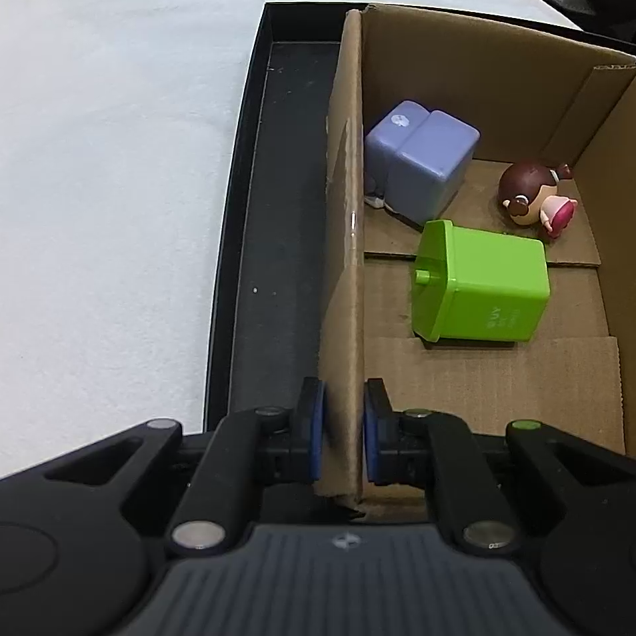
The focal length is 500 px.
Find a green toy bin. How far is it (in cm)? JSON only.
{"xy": [477, 291], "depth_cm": 19.0}
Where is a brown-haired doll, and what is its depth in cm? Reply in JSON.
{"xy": [534, 201], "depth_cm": 23.6}
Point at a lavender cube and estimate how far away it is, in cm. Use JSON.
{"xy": [421, 167], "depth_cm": 21.5}
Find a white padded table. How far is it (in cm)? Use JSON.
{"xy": [51, 161], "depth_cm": 27.4}
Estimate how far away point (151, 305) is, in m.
0.235
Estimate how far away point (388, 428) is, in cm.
10.2
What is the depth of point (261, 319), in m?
0.234
